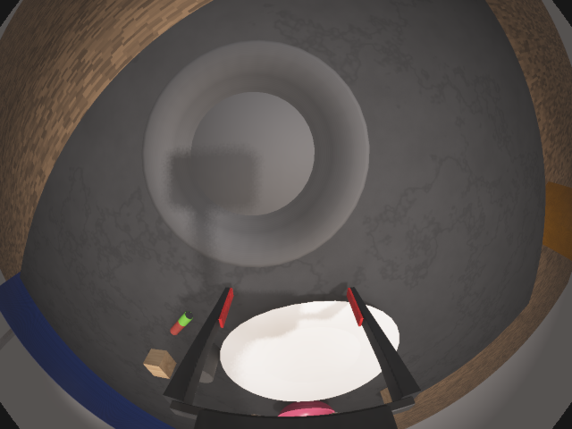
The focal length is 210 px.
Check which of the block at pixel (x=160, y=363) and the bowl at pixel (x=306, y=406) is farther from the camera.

The bowl is farther.

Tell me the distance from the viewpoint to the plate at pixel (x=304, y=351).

Somewhere near 210mm.

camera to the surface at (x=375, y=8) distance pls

Maybe 115mm.

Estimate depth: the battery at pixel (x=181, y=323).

I'd estimate 189mm.

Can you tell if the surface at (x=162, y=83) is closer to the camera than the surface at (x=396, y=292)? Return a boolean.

True

